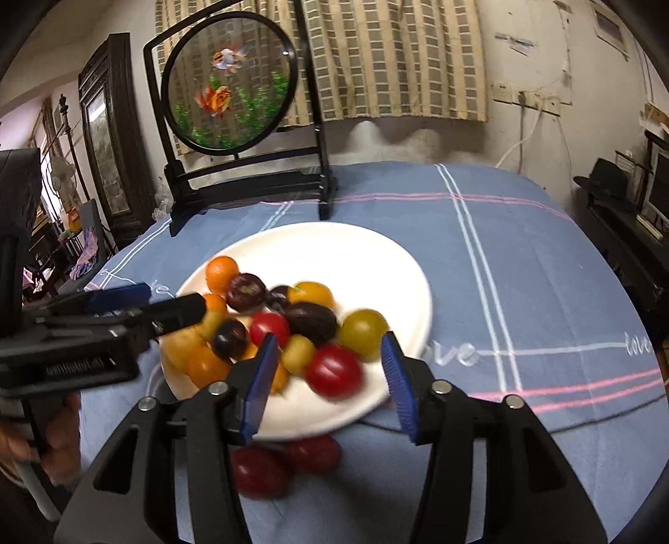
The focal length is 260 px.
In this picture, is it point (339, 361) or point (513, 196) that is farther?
point (513, 196)

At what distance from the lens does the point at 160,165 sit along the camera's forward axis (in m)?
1.236

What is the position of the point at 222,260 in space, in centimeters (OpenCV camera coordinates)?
(-11.6, -1.4, 25.8)

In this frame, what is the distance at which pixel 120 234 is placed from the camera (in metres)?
1.373

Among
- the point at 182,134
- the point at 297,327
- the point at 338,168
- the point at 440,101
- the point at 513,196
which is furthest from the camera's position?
the point at 440,101

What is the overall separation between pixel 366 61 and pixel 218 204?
712 mm

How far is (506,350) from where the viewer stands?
0.551 feet

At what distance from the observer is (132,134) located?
1002 mm

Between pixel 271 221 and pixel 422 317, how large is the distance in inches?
12.82

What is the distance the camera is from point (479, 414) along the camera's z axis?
0.060m

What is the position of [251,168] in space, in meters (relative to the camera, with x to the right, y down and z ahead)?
(-0.390, -0.510, 1.134)

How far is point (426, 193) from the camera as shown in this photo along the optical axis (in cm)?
39.7

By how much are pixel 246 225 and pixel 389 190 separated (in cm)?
26.0

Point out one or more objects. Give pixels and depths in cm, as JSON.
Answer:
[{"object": "white plate", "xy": [335, 247], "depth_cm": 29.9}, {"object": "red tomato", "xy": [335, 370], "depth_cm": 15.2}]

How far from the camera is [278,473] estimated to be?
11.6 centimetres

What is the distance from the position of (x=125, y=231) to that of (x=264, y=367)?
1891 mm

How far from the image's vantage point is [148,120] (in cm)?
104.2

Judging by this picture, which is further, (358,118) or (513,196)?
(358,118)
